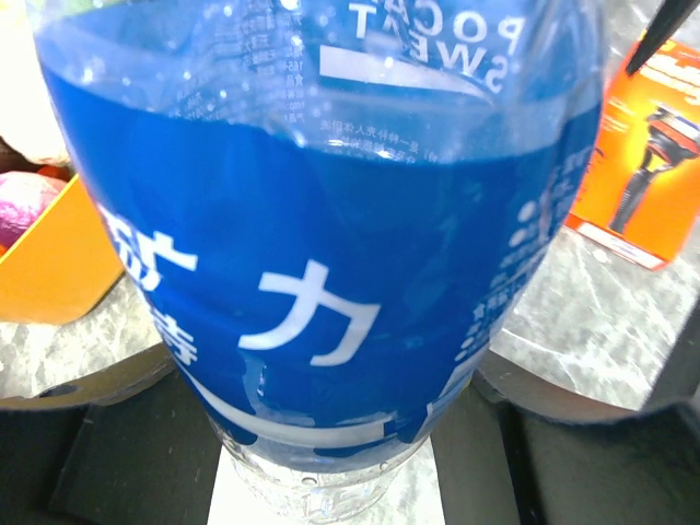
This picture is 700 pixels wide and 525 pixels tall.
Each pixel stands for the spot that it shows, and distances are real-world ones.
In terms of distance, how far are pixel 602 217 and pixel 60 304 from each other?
41.4 cm

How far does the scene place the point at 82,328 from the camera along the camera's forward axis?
0.36 m

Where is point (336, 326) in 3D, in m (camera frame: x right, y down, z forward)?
(-0.001, 0.006, 0.045)

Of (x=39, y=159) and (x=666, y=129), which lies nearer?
(x=39, y=159)

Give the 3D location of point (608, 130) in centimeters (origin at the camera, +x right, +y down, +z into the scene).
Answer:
(21.0, -10.8, 34.1)

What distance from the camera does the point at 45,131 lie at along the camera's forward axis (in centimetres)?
27.0

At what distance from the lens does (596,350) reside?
31.3 cm

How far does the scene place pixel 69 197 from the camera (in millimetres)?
264

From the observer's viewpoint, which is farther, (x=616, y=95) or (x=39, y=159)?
(x=616, y=95)

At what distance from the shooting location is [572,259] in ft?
1.10

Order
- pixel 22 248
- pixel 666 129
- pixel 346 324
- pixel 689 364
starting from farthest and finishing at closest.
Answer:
pixel 666 129
pixel 689 364
pixel 22 248
pixel 346 324

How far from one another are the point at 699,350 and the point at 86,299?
18.49 inches

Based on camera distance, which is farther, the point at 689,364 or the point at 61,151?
the point at 689,364

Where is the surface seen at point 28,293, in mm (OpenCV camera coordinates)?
(-216, 19, 286)

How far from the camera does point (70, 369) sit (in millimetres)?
350

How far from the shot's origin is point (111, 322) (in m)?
0.36

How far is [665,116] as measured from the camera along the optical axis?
341 mm

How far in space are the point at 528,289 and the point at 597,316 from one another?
53mm

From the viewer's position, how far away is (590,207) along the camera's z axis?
1.059 feet

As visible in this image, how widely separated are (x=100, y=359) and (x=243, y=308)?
36.9cm

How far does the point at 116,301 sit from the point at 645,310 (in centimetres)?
42.4

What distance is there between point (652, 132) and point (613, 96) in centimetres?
4.3

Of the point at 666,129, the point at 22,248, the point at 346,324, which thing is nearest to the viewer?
the point at 346,324
